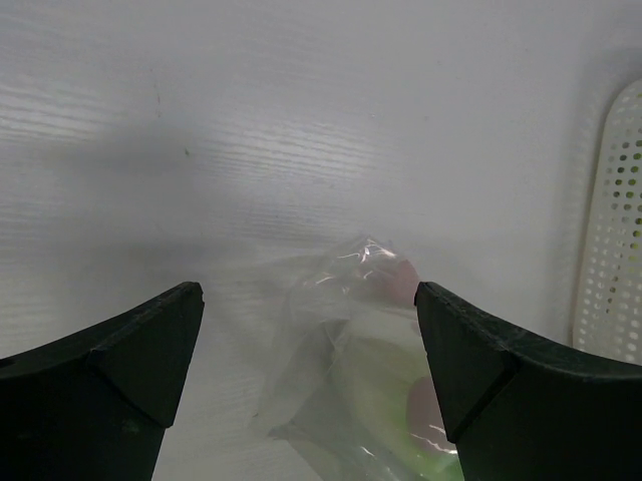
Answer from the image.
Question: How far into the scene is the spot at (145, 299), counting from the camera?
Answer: about 0.210 m

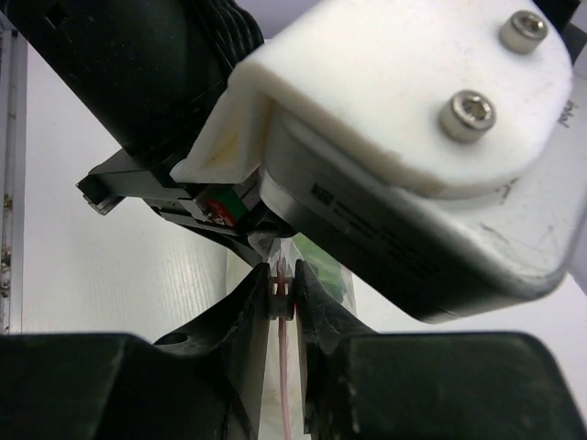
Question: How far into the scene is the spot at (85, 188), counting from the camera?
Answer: about 0.138 m

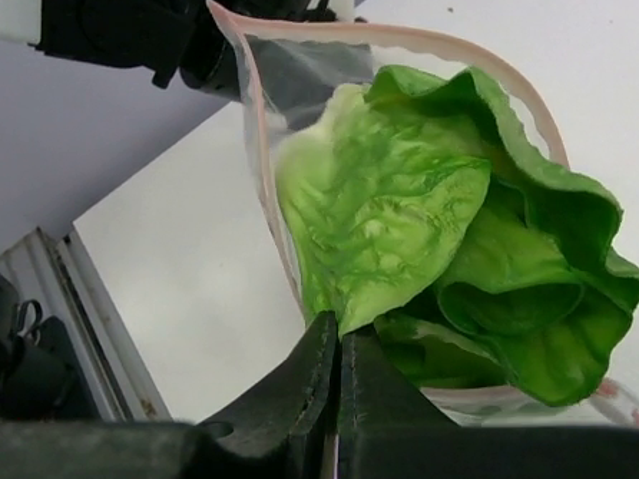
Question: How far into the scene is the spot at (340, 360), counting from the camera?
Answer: about 0.110 m

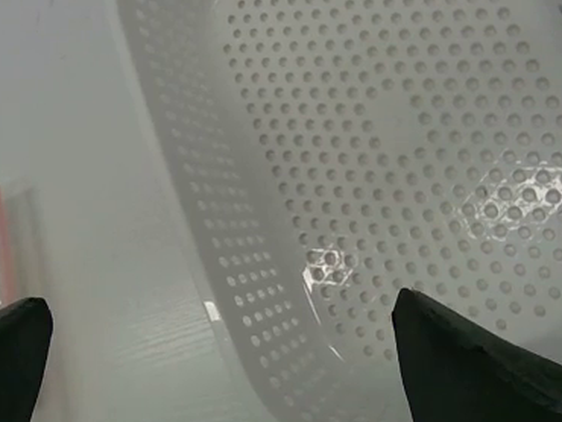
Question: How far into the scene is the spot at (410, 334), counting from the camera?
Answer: about 0.136 m

